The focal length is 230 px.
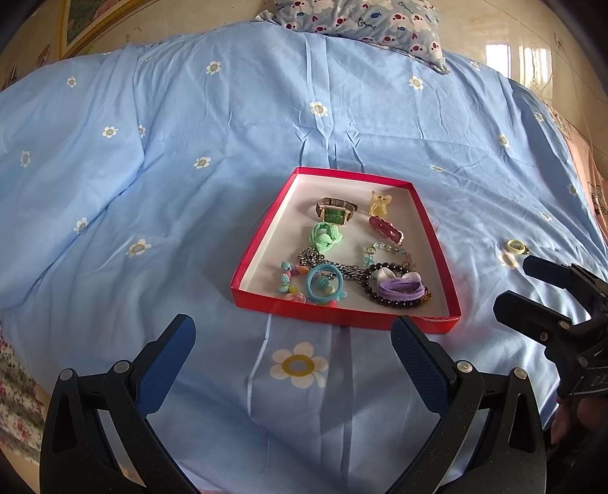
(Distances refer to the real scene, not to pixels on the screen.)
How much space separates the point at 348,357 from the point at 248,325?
0.09 metres

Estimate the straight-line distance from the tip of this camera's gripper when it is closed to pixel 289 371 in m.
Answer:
0.07

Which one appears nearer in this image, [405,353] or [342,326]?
[405,353]

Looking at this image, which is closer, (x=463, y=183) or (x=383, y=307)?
(x=383, y=307)

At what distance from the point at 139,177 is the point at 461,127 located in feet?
3.09

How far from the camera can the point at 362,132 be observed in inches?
20.60

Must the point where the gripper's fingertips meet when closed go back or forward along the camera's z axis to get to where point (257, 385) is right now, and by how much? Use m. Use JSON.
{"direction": "forward", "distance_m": 0.023}

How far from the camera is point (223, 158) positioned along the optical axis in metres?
0.54

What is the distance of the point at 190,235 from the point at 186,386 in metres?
0.23

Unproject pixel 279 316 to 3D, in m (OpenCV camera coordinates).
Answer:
(-0.013, 0.061, 0.208)

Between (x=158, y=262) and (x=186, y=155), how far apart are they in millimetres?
399

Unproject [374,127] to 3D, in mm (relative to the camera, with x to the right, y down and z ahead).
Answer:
(208, -315, 520)

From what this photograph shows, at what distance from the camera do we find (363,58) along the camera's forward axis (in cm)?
46.5

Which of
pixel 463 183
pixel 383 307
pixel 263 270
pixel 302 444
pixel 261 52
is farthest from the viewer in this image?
pixel 261 52

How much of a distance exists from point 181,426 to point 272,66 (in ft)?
2.31

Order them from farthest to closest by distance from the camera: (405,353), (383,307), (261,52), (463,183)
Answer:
(261,52) > (463,183) > (383,307) > (405,353)

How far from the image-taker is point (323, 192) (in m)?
0.38

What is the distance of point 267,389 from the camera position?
15.1 centimetres

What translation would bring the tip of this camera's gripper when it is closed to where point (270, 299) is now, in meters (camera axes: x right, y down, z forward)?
(-0.019, 0.006, 0.061)

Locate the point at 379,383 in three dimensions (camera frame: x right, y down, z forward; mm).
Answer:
(65, 101, 147)

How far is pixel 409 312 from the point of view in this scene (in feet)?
0.65

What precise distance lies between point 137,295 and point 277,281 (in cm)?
18.8

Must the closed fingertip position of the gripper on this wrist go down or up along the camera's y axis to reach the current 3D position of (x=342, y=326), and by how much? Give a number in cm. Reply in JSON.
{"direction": "down", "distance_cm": 3.3}

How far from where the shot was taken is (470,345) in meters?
0.15

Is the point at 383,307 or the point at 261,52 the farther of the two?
the point at 261,52

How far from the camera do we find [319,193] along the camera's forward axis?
0.38 m

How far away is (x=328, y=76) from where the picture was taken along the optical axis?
0.49 meters
